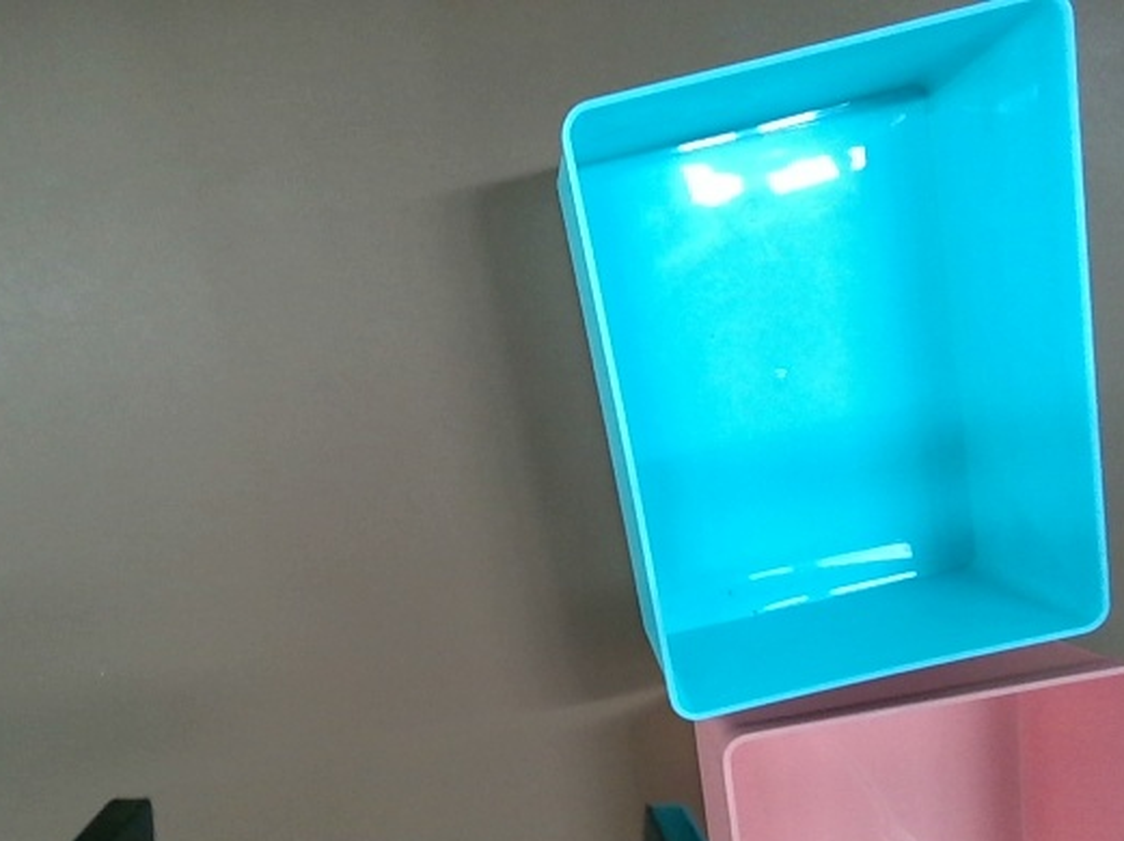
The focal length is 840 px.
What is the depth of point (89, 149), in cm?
47.6
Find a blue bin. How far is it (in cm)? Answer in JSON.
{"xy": [831, 249], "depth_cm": 49.7}
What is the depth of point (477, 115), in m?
0.476
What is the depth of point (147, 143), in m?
0.476
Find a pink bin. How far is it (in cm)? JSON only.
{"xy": [952, 809], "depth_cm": 57.6}
